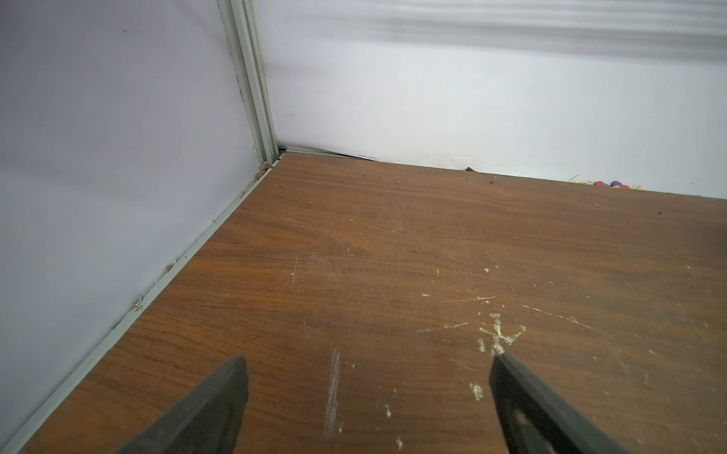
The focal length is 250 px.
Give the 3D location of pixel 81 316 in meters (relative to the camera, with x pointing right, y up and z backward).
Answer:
(-0.249, -0.076, -0.222)

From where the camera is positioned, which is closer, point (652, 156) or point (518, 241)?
point (518, 241)

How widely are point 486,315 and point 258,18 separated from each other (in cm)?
45.2

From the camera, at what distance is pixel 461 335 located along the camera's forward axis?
0.214m

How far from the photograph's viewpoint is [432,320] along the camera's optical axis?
0.729 feet

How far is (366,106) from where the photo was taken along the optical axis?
1.338 feet

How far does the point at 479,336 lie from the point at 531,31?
36.1cm

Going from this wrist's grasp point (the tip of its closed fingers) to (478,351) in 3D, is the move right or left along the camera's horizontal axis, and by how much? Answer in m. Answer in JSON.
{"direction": "right", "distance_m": 0.090}

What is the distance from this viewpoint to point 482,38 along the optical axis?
0.339m

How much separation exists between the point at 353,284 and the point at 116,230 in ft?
0.766

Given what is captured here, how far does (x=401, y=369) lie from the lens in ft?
0.631

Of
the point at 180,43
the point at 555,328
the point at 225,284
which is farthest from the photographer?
the point at 180,43

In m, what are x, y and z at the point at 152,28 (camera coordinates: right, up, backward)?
(-0.215, 0.185, -0.256)

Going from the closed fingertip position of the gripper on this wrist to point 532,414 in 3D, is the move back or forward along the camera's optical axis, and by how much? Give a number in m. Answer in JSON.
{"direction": "back", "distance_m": 0.022}

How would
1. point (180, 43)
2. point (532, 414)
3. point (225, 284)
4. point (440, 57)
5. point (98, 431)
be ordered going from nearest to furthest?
point (532, 414), point (98, 431), point (225, 284), point (180, 43), point (440, 57)

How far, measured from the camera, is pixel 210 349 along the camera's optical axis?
0.659ft

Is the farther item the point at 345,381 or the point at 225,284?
the point at 225,284

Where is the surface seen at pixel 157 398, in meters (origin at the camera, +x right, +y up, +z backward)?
(-0.145, -0.113, -0.176)

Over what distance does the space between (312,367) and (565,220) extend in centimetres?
35.0

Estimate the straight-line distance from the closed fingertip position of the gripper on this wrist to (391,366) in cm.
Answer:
11.2

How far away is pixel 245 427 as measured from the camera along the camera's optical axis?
0.539ft

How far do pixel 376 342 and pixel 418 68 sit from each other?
1.142ft

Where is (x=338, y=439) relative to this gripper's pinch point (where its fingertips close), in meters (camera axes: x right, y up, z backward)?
(-0.017, -0.077, -0.066)

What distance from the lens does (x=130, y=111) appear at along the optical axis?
0.245m

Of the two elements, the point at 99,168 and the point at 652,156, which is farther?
the point at 652,156

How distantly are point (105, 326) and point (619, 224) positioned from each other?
59.2cm

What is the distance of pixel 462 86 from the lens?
14.74 inches
